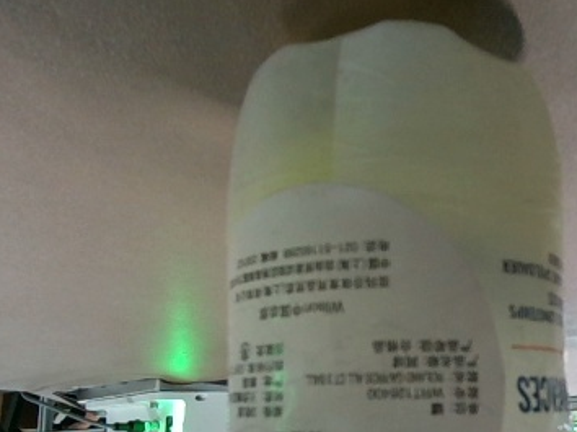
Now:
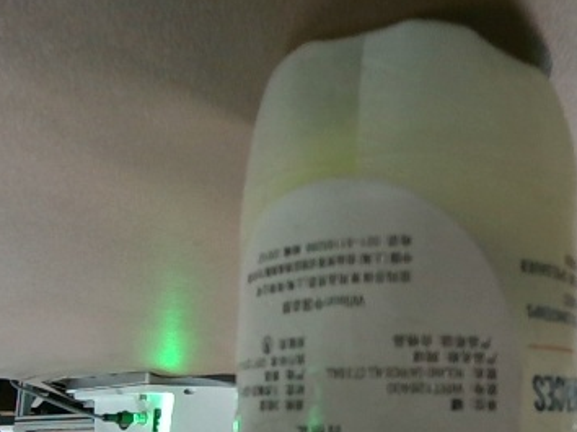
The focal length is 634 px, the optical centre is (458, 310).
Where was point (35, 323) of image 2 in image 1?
[33, 327]
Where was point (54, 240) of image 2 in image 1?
[34, 226]
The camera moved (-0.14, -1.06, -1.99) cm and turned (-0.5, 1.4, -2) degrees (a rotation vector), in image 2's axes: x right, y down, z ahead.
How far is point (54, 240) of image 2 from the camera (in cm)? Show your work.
Same point in image 1: (34, 226)
Lens distortion: small
Without the rotation = (34, 226) rotated by (0.5, -1.4, 2) degrees = (14, 204)
Shift in x = 14 − 54 = -40 px
Pixels from centre = 14 − 458 = -444 px
Depth = (focal length × move right − pixels from centre × move ahead) ÷ shift = (634 × (-0.14) − (-444) × (-1.99)) ÷ (-40) = (-88.76 − 883.56) ÷ (-40) = -972.32 ÷ (-40) = 24.3 cm
